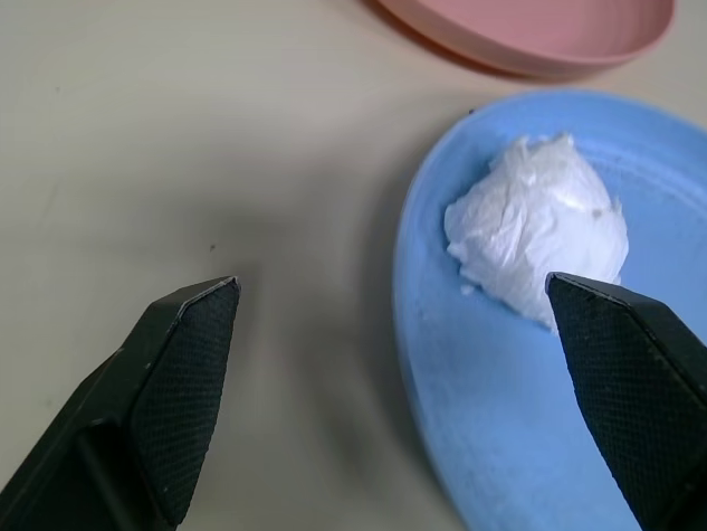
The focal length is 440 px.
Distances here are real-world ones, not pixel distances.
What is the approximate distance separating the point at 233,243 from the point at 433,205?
0.067 meters

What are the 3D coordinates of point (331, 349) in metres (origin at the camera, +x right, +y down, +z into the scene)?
(-0.007, 0.025, 0.132)

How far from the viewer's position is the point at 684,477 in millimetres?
62

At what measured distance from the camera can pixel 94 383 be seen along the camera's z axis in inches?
2.41

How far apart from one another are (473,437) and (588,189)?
0.284 ft

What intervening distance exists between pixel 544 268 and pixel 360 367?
6.4cm

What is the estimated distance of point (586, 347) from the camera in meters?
0.086

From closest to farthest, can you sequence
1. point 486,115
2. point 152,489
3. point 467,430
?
point 152,489 → point 467,430 → point 486,115

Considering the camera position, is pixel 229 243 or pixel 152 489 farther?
pixel 229 243

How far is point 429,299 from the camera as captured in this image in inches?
5.42

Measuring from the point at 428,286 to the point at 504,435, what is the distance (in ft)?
0.157

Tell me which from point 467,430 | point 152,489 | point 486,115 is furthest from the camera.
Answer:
point 486,115

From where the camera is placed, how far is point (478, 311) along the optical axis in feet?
0.472

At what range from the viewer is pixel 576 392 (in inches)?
3.56

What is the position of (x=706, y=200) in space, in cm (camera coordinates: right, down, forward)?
(15.9, -2.9, 20.0)

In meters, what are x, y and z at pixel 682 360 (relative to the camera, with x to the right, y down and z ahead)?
(0.047, 0.014, 0.064)

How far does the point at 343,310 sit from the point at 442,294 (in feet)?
0.104

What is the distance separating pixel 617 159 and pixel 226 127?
0.167m

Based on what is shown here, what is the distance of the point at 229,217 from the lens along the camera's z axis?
0.142 m

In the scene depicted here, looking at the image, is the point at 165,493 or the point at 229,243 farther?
the point at 229,243

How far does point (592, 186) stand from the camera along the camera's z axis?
0.480ft

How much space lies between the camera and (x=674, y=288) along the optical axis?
182 mm
